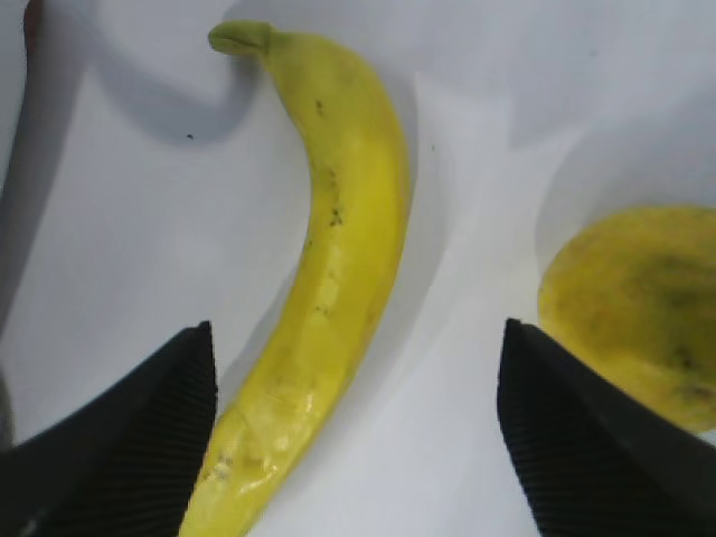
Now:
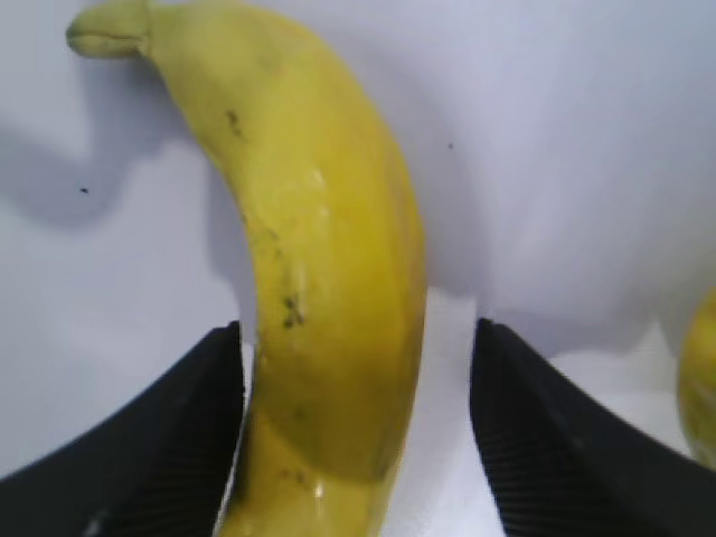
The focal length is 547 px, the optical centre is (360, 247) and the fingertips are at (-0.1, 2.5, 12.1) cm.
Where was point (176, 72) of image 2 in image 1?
[283, 72]
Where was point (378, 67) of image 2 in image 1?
[399, 86]
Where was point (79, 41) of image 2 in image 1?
[217, 41]
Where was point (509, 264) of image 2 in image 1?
[462, 230]
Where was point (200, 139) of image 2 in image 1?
[294, 114]
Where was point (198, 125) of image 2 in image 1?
[295, 105]
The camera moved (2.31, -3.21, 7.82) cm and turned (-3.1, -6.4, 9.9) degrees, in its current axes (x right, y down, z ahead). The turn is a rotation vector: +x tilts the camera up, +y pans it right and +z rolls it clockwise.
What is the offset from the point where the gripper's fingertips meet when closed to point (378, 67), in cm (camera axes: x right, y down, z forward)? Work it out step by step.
Same point in image 1: (399, 86)
Lens distortion: small
Without the rotation = (399, 86) rotated by (3.1, 6.4, -9.9) degrees = (430, 41)
Parallax in x = 430 - 378 = 52 px
Pixels from centre = 430 - 360 = 70 px
Depth = (focal length × move right - pixels from centre × move ahead) / parallax = (547 × 2.31 - 70 × 7.82) / 52 = (1263.57 - 547.4) / 52 = 716.17 / 52 = 13.8 cm
Right of the camera = (x - centre x) × depth / focal length = (378 - 360) × 13.8 / 547 = 0.5 cm
Down from the camera = (y - centre y) × depth / focal length = (67 - 247) × 13.8 / 547 = -4.5 cm
From the fingertips = (right, down, depth) - fingertips = (0.5, -4.5, 13.8) - (-0.1, 2.5, 12.1) = (0.6, -7.0, 1.7) cm
Between the fingers? no
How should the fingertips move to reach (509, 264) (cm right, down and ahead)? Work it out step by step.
Same point in image 1: (462, 230)
Lens distortion: small
Without the rotation = (462, 230) rotated by (3.1, 6.4, -9.9) degrees = (520, 176)
Parallax in y = 176 - 264 = -88 px
Pixels from centre = 176 - 247 = -71 px
Depth = (focal length × move down - pixels from centre × move ahead) / parallax = (547 × (-3.21) - (-71) × 7.82) / (-88) = (-1755.87 - (-555.22)) / (-88) = -1200.65 / (-88) = 13.6 cm
Right of the camera = (x - centre x) × depth / focal length = (509 - 360) × 13.6 / 547 = 3.7 cm
Down from the camera = (y - centre y) × depth / focal length = (264 - 247) × 13.6 / 547 = 0.4 cm
From the fingertips = (right, down, depth) - fingertips = (3.7, 0.4, 13.6) - (-0.1, 2.5, 12.1) = (3.8, -2.1, 1.5) cm
Between the fingers? no
